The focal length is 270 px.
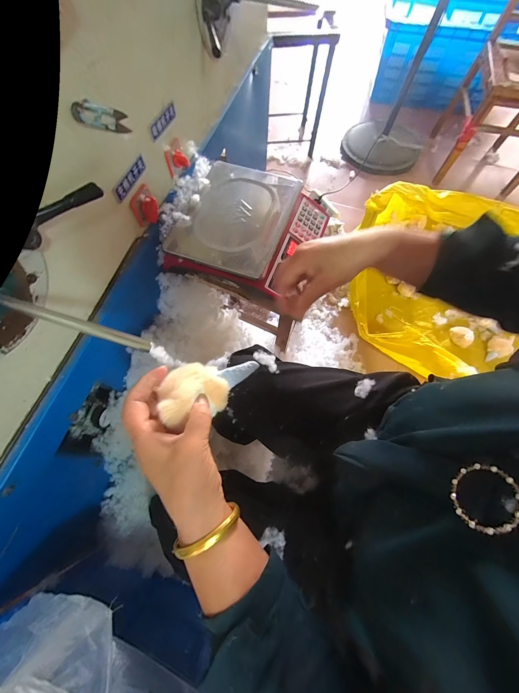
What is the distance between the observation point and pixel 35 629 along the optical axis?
384mm

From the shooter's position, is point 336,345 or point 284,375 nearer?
point 284,375

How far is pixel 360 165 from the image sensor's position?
1.441 metres

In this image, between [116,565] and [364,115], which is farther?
[364,115]

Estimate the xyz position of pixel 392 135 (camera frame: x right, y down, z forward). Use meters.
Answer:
(0.704, -1.117, 1.424)

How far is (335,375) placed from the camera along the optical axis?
18.55 inches

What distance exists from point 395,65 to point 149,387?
222.7 cm

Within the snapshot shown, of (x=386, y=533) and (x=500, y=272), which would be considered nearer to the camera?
(x=386, y=533)

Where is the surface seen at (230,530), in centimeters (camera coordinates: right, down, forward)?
(-2.5, 16.1, 23.5)

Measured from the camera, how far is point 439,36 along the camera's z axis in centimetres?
134.0

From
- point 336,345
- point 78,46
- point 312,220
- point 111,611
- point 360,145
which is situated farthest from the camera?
point 360,145

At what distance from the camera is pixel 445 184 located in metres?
1.654

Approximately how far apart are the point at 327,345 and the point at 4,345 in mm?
906

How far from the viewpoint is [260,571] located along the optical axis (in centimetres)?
23.7

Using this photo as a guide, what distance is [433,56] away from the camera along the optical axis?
1.419 meters

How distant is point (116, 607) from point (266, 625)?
382 mm

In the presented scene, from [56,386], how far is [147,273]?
30.2 centimetres

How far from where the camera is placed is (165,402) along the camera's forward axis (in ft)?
0.798

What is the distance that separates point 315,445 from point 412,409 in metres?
0.209

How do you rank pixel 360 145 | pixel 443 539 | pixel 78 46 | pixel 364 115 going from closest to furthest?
1. pixel 443 539
2. pixel 78 46
3. pixel 360 145
4. pixel 364 115

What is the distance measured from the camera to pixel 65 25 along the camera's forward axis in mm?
318

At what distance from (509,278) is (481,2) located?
2367 mm

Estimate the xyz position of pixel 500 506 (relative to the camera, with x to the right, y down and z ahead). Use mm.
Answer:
(133, 88, 148)
